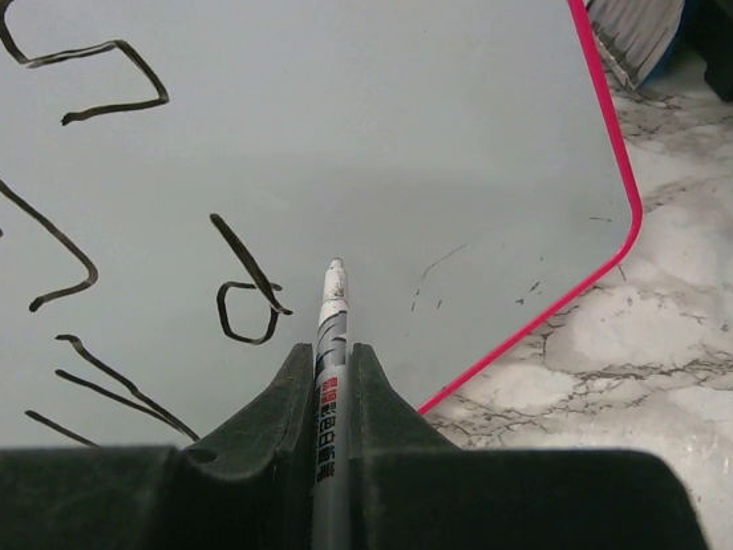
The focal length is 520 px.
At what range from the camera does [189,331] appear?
0.693 ft

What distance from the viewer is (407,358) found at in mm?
258

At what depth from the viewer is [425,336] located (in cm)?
25.6

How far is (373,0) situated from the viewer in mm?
180

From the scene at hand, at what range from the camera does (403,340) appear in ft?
0.827

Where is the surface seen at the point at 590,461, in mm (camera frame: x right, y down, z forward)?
(15, 13, 35)

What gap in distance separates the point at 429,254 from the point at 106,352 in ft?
0.461

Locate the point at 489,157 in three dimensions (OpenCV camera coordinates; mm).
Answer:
(52, -50, 223)

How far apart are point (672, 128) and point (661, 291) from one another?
102mm

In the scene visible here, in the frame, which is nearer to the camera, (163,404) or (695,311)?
(163,404)

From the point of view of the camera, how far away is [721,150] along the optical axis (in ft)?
0.982

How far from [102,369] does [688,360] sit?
28.0 cm

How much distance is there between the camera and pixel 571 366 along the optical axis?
282 mm

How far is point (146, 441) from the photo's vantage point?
22.8cm

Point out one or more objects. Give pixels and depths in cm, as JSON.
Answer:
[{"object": "slim marker", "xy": [332, 306], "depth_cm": 16.0}]

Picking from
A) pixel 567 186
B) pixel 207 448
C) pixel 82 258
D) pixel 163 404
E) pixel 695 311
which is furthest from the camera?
pixel 695 311

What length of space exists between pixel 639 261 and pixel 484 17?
0.169m

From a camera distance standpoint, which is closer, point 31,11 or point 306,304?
point 31,11
